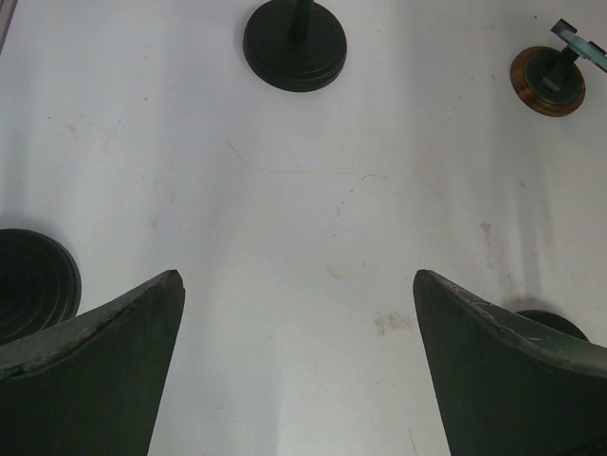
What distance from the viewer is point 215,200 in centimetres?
38.7

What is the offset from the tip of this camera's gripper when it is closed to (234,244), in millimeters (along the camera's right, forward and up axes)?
(-60, 229, 3)

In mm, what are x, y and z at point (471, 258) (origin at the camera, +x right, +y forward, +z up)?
(170, 410, -31)

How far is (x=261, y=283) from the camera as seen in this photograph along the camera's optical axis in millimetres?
372

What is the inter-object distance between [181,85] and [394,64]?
0.773 feet

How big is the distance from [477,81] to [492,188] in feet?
0.44

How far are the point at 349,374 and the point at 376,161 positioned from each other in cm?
21.2

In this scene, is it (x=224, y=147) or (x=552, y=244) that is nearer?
(x=224, y=147)

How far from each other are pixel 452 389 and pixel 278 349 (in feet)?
0.86

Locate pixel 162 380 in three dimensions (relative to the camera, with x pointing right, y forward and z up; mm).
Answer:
(-44, 128, -48)

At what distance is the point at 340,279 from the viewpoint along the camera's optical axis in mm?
385

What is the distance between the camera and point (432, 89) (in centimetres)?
46.0

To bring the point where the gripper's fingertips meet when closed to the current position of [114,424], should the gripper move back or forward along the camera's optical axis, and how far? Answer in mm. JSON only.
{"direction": "back", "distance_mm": 54}

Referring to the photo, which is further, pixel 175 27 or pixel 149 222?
pixel 175 27

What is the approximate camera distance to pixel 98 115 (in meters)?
0.39

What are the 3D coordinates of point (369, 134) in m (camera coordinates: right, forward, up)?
(0.070, 0.432, 0.099)

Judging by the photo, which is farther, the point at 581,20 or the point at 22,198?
the point at 581,20

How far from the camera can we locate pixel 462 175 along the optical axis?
43.5 centimetres

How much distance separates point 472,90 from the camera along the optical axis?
18.43 inches

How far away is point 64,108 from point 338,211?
0.28 m

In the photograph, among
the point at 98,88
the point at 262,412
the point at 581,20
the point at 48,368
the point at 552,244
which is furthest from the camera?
the point at 581,20

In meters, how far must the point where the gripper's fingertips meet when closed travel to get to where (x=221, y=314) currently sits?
0.23

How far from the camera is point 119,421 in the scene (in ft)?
0.32

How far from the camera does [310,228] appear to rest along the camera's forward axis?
0.39 metres

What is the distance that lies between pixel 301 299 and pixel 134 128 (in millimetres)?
230

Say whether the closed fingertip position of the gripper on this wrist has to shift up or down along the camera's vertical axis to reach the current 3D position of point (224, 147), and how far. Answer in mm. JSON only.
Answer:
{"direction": "up", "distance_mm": 97}

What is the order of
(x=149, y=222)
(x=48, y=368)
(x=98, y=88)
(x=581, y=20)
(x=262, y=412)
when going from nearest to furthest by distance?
(x=48, y=368) < (x=262, y=412) < (x=149, y=222) < (x=98, y=88) < (x=581, y=20)
